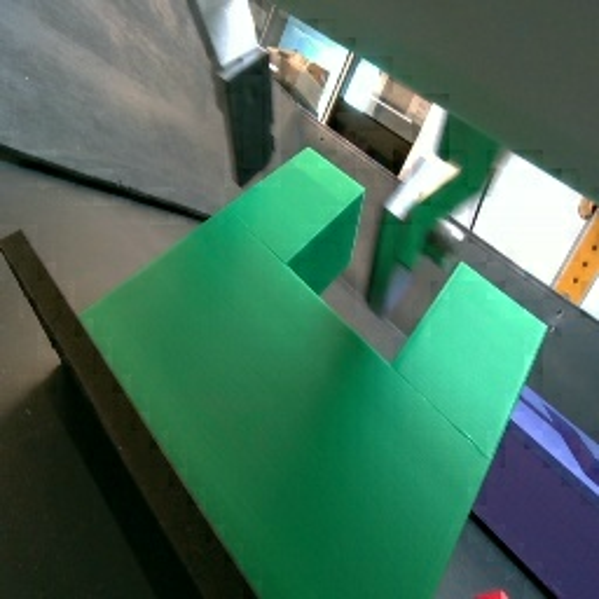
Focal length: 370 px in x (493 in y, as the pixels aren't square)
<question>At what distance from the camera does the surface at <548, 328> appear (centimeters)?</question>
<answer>47.0</answer>
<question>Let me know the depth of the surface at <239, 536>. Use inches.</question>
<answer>3.2</answer>
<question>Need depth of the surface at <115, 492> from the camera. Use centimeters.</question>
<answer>10.5</answer>
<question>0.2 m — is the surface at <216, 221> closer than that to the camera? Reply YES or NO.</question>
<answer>YES.</answer>
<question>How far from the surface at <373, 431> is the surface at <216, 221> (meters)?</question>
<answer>0.077</answer>
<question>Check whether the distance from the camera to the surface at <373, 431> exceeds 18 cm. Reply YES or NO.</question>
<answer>NO.</answer>
